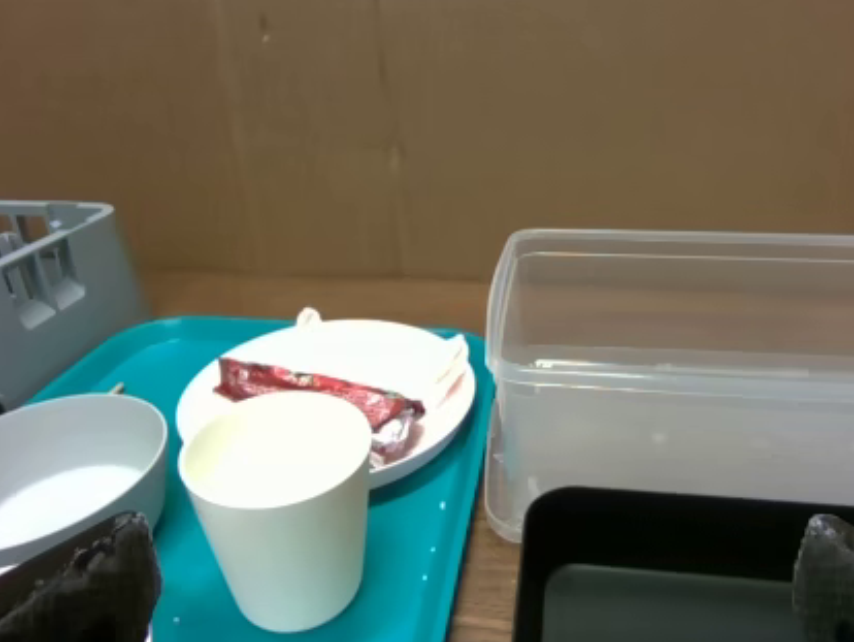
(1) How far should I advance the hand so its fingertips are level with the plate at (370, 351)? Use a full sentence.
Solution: The along-axis distance from the fingertips to the plate at (370, 351) works out to 35.5 cm.
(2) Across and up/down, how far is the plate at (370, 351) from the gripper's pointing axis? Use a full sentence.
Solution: Move the gripper 7.6 cm to the left and 16.1 cm down.
